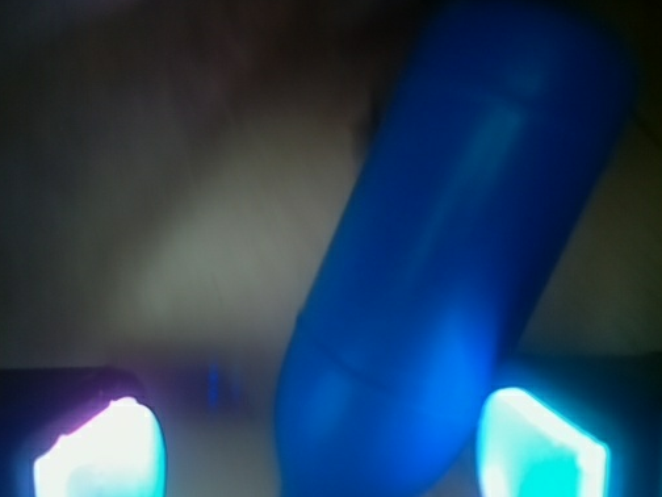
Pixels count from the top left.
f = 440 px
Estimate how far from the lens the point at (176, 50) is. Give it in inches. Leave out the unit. 3.5
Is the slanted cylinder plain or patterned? mostly plain, with faint lines around it
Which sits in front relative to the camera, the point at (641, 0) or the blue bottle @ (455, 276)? blue bottle @ (455, 276)
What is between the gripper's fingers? a blue bottle-like cylinder
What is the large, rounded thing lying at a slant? a blue cylinder, probably a bottle
